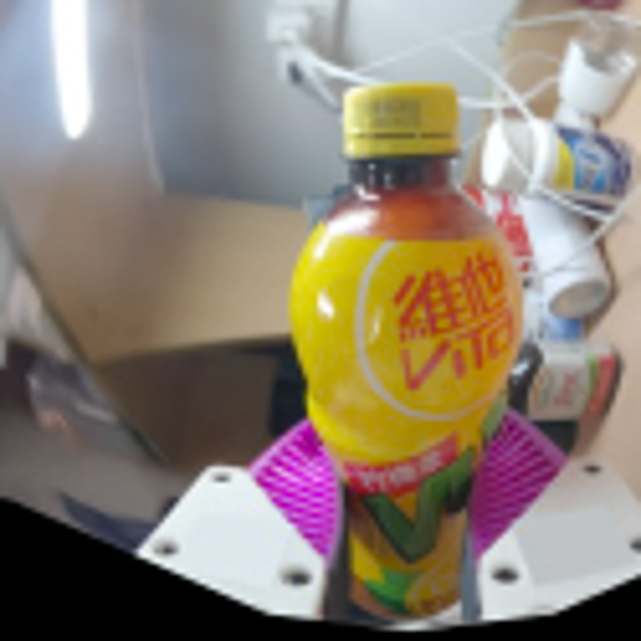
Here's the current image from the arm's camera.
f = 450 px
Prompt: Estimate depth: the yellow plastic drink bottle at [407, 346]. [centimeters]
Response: about 8.1 cm

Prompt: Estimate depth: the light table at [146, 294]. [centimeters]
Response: about 45.8 cm

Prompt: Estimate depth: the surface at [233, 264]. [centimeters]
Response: about 49.5 cm

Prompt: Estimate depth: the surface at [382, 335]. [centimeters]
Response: about 8.1 cm

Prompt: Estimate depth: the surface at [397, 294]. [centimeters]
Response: about 7.9 cm

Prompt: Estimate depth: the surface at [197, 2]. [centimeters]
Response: about 43.6 cm

